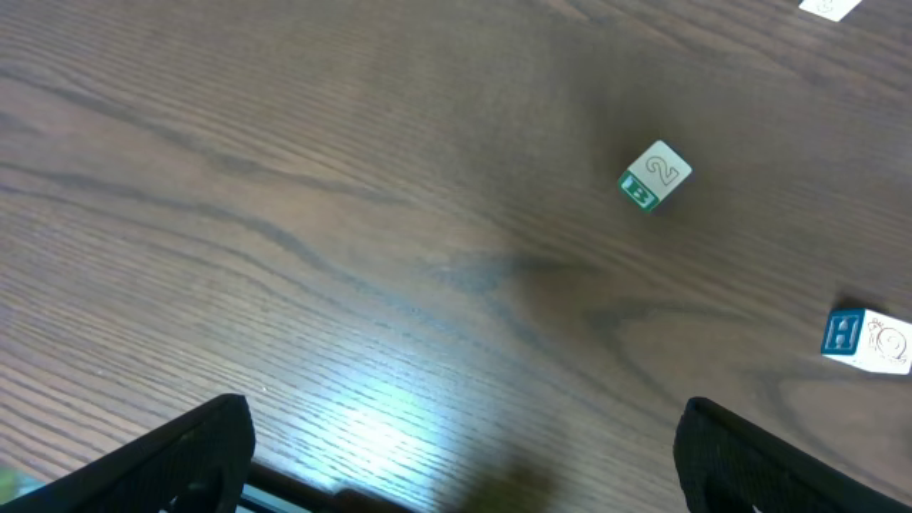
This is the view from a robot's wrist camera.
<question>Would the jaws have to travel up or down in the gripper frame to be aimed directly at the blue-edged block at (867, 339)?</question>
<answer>Down</answer>
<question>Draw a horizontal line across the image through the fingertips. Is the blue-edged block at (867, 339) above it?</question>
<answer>Yes</answer>
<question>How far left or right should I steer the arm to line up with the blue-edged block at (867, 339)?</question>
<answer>Right 241 mm</answer>
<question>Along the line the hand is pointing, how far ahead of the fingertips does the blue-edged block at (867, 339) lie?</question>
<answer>150 mm</answer>
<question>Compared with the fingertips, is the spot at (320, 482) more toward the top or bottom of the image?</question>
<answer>Bottom</answer>
